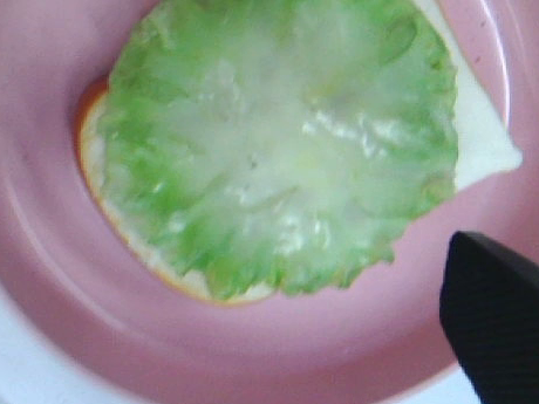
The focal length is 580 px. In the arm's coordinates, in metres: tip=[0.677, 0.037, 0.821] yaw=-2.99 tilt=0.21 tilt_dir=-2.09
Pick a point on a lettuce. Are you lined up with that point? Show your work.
Lettuce: at (285, 121)
Going straight down, the gripper lands at: (185, 193)
Error right in the image ≈ 0.029 m
Error up in the image ≈ 0.023 m
Image right, in the arm's axes = (cos(yaw), sin(yaw)) = (cos(-2.99), sin(-2.99)) = (-0.989, -0.151)
Image up, in the arm's axes = (-sin(yaw), cos(yaw)) = (0.151, -0.989)
Move = error right × image right + error up × image up = 0.029 × (-0.989, -0.151) + 0.023 × (0.151, -0.989) = (-0.025, -0.027) m
Goal = tip + move = (0.677, 0.037) + (-0.025, -0.027) = (0.652, 0.010) m
Length of the move = √((-0.025)² + (-0.027)²) = 0.037 m
Lined up (within 0.02 m)? 0.037 ≥ 0.02, so no
